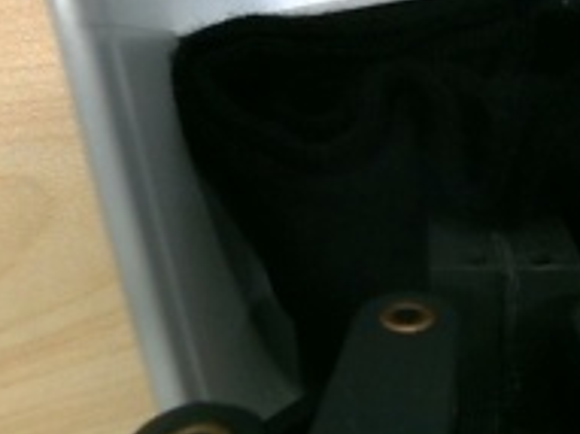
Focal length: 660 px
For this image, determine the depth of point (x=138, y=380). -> 15.0 centimeters
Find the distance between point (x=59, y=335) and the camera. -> 14.9 centimeters
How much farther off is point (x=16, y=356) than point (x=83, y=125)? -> 9.2 centimeters
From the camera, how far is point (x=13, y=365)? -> 15.1 centimeters
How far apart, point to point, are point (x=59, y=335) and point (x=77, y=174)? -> 3.4 centimeters
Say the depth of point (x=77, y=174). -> 14.0 centimeters
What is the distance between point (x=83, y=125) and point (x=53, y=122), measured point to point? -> 8.6 centimeters
